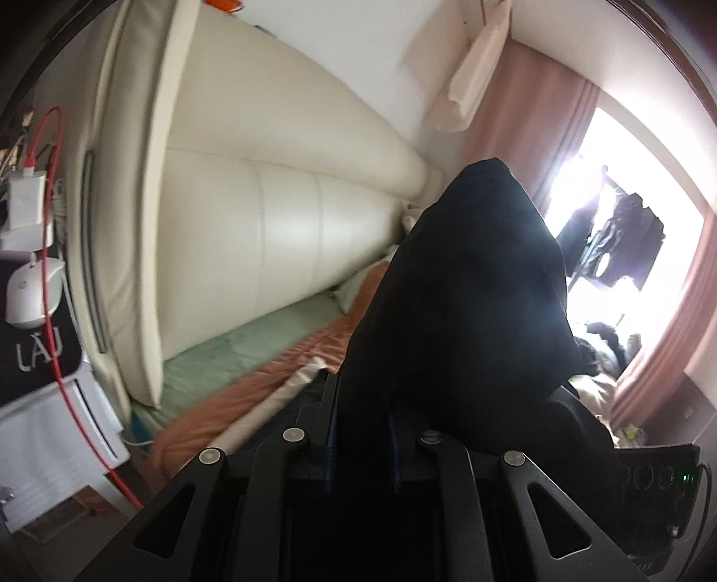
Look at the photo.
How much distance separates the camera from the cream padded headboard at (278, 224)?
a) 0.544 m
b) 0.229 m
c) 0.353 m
a) 0.544 m
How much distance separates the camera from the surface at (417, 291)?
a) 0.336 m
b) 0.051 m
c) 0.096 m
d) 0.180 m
c) 0.096 m
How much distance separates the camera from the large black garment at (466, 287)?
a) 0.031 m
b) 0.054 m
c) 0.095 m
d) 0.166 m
c) 0.095 m
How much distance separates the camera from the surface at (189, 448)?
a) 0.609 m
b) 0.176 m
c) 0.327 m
c) 0.327 m
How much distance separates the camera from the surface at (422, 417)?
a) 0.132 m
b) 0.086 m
b) 0.086 m
